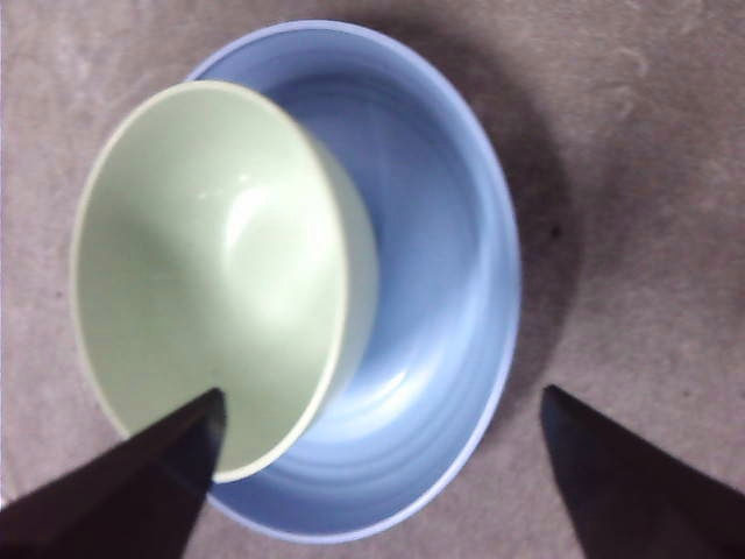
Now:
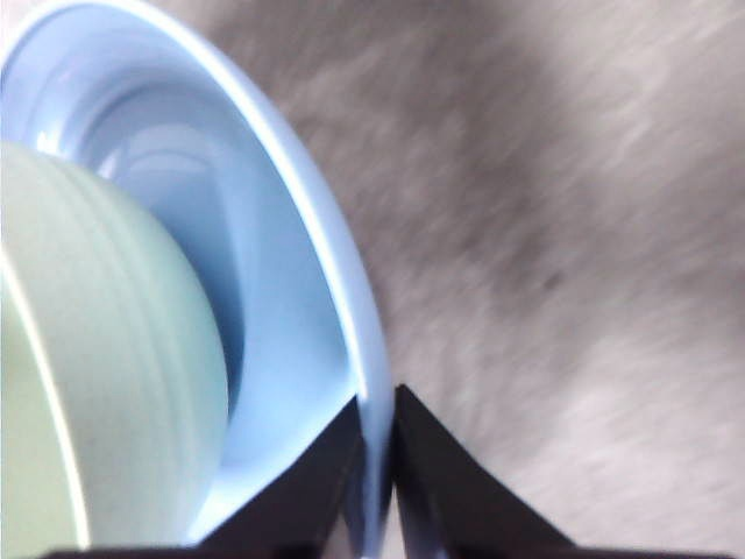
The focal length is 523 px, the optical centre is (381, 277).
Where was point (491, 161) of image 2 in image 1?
[500, 138]
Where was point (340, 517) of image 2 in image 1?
on the gripper
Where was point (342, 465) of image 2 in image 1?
on the gripper
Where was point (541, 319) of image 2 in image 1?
[539, 264]
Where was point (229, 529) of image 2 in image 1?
on the gripper
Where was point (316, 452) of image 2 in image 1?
on the gripper
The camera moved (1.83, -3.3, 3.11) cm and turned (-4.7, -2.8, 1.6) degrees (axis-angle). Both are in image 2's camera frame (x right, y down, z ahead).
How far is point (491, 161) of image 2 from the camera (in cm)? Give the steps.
In image 1: (500, 138)
Lens distortion: small
Without the rotation = (500, 138) rotated by (4.7, 2.8, -1.6) degrees = (526, 85)
Disparity in y = 85 - 161 = -76 px
Pixels from centre = 85 - 277 = -192 px
Depth = (focal length × move down - pixels from centre × move ahead) / disparity = (523 × (-3.3) - (-192) × 3.11) / (-76) = (-1725.9 - (-597.12)) / (-76) = -1128.78 / (-76) = 14.9 cm
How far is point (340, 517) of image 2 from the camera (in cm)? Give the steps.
In image 1: it moves with the camera, so can't triangulate
Estimated depth ≈ 7.8 cm
